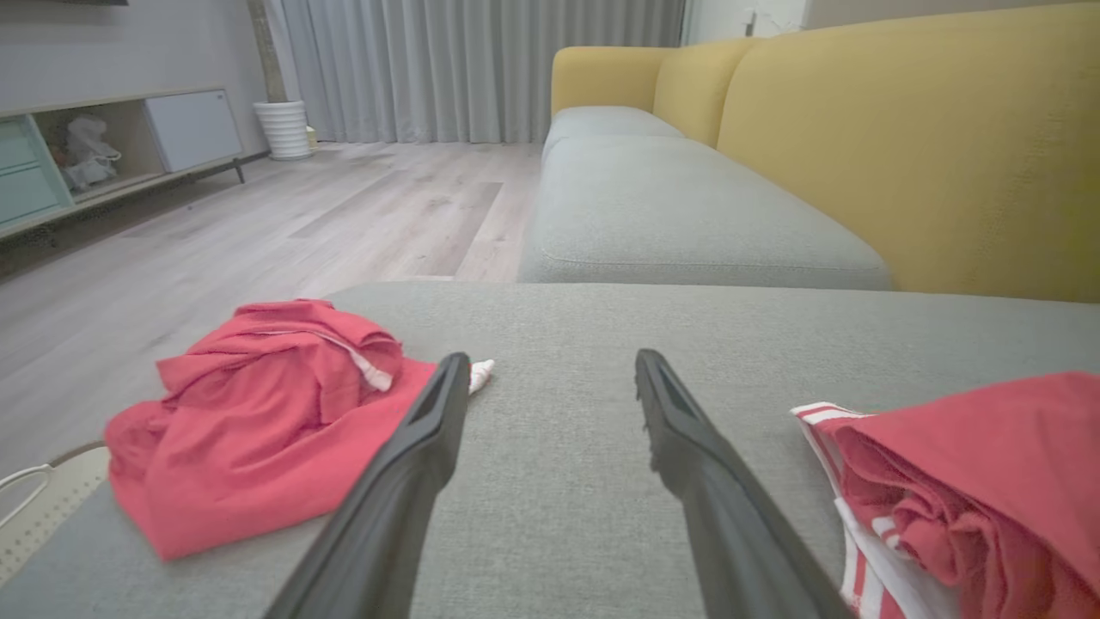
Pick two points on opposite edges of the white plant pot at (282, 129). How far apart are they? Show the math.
Real size ≈ 28.8 cm
Opposite edges: (264, 133), (306, 126)
Size in the image = √((306 − 264)² + (133 − 126)²) = 43 px
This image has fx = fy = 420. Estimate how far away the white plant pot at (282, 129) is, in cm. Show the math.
Distance from the camera = focal length × real size / size in the image = 420 × 28.8 / 43 = 281.3 cm
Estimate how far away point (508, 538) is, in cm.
20.6
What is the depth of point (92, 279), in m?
1.31
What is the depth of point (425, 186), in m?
2.29
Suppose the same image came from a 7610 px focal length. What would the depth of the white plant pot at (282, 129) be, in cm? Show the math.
Distance from the camera = focal length × real size / size in the image = 7610 × 28.8 / 43 = 5096.9 cm
